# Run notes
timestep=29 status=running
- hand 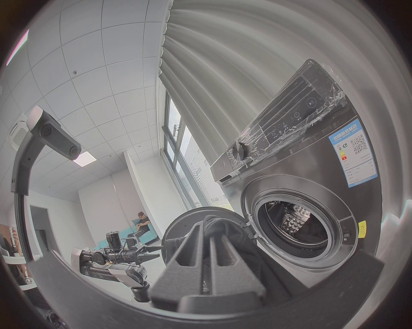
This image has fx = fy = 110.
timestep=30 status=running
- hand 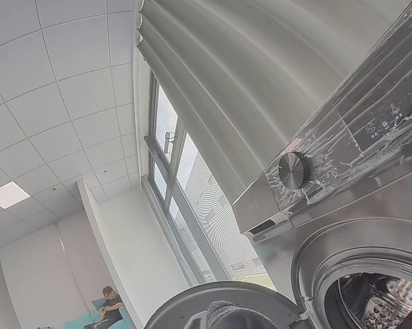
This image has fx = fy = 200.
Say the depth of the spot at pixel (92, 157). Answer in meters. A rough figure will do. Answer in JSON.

{"result_m": 3.0}

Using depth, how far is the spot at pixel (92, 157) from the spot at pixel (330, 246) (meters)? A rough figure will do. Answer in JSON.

{"result_m": 3.4}

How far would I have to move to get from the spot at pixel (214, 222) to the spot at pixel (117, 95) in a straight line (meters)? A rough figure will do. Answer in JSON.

{"result_m": 2.1}

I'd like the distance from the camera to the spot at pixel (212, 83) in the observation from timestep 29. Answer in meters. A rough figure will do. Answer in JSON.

{"result_m": 0.9}

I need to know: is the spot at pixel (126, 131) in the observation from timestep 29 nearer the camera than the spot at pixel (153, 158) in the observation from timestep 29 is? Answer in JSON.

{"result": true}

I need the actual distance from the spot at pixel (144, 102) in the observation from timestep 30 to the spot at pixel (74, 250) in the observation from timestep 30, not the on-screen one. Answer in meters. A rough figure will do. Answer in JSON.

{"result_m": 3.2}

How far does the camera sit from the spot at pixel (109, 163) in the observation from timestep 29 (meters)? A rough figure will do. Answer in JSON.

{"result_m": 2.9}

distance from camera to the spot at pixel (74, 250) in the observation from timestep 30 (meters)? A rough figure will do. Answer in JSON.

{"result_m": 3.3}

